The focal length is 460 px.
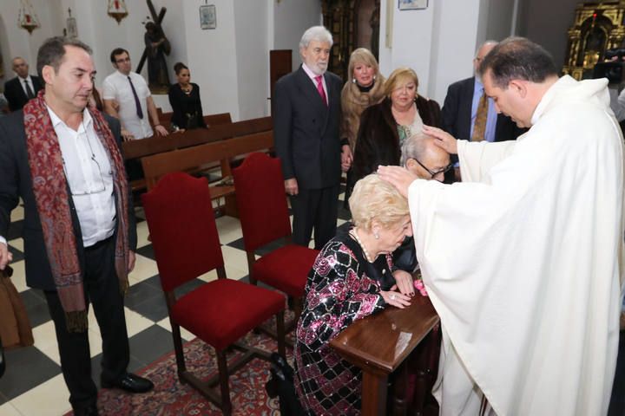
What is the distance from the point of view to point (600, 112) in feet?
4.98

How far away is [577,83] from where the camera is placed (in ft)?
5.26

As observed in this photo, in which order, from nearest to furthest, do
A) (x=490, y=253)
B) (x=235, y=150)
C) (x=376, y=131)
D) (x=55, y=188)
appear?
(x=490, y=253), (x=55, y=188), (x=376, y=131), (x=235, y=150)

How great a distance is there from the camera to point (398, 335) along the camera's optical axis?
146 centimetres

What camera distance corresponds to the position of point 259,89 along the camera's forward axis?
8.16 metres

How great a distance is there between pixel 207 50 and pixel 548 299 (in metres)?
7.45

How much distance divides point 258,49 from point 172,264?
6315 millimetres

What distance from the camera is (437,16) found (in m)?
5.00

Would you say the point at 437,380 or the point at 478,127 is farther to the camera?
the point at 478,127

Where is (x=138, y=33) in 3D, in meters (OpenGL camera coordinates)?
(-3.68, 3.70, -9.82)

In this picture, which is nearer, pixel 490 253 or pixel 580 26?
pixel 490 253

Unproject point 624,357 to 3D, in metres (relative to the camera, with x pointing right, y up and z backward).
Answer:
(1.82, -0.87, -2.71)

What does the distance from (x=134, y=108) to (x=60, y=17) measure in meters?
7.49

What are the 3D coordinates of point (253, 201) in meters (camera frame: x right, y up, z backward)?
(-0.35, 0.04, -2.77)

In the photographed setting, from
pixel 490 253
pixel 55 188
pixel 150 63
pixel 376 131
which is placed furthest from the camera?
pixel 150 63

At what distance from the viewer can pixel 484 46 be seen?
3361mm

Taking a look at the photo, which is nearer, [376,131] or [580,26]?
[376,131]

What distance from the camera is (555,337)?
1541mm

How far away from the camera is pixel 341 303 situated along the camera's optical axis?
1.60m

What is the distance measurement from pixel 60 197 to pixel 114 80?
3.82 meters

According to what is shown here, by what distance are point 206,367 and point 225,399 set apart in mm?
440

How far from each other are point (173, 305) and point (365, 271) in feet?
3.65

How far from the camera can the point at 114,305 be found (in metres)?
2.25
